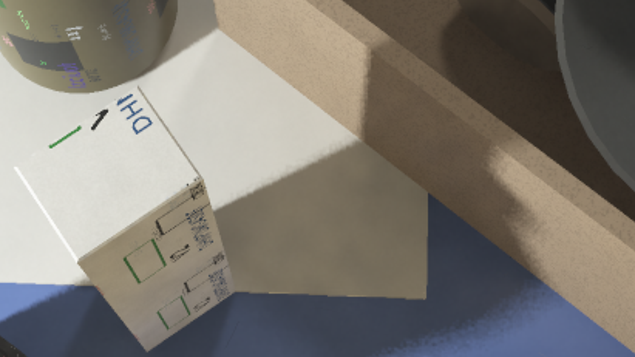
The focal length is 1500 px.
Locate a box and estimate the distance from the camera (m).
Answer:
[133, 217], 0.450 m

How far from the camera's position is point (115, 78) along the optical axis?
2.121ft

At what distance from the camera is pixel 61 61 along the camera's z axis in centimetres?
61.3

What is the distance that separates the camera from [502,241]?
0.633 m

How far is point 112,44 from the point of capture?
0.610m

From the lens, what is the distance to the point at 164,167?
45.4 centimetres

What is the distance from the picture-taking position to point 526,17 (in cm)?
61.3

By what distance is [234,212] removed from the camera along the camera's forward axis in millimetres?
649

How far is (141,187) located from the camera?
45.3 cm
